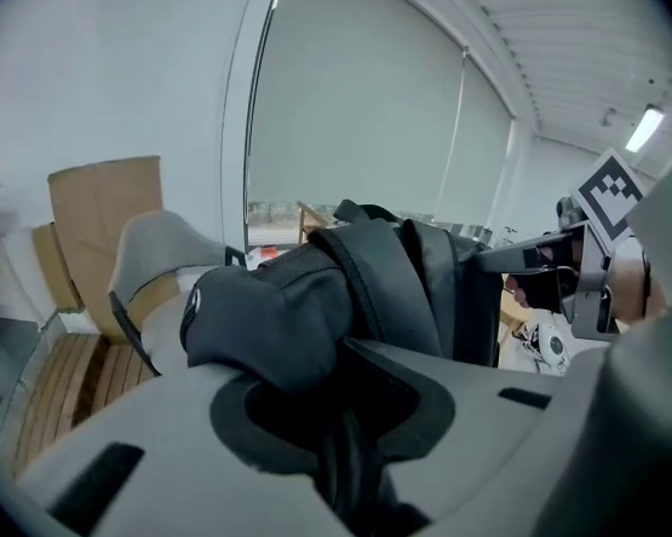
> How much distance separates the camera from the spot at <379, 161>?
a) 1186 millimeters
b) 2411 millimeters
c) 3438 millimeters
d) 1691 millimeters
a
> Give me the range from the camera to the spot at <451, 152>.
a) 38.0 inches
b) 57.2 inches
b
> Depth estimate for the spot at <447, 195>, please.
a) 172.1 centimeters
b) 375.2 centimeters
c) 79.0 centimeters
a
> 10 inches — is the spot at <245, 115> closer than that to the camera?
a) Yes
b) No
b
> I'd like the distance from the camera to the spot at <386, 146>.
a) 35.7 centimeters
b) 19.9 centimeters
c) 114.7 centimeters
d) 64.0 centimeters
c
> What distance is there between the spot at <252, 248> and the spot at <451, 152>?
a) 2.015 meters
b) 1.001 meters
a
